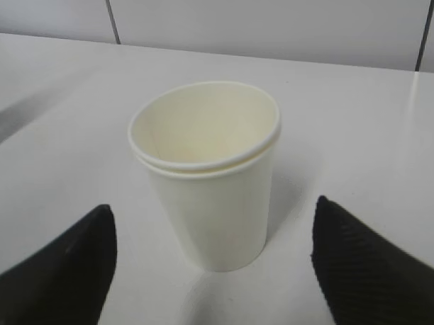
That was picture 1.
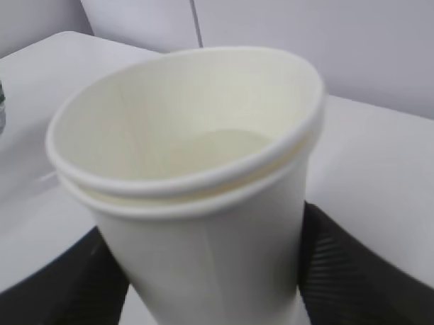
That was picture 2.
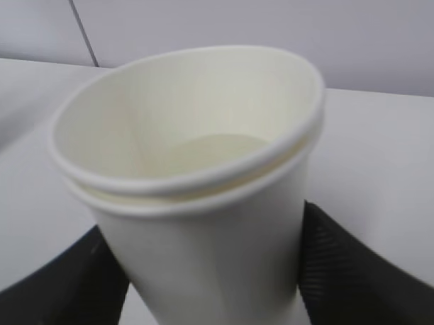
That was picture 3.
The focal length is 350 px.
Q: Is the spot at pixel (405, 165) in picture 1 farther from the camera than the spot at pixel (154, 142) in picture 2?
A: Yes.
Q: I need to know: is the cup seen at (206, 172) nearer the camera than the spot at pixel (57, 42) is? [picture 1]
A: Yes.
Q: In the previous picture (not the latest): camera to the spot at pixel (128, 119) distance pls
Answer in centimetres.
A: 11.7 centimeters.
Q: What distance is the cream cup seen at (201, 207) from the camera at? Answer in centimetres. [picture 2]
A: 6.8 centimeters.
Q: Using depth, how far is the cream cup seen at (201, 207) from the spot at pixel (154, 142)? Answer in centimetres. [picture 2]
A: 6.3 centimeters.
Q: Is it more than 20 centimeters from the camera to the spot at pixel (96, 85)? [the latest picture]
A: No.
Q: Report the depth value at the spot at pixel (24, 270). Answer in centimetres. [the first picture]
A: 8.0 centimeters.
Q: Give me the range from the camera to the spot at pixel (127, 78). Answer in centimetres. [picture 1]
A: 42.5 centimeters.
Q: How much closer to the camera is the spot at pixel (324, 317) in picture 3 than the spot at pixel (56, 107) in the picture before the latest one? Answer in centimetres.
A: 33.8 centimeters.
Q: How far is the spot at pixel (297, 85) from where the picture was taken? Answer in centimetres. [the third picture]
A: 9.8 centimeters.
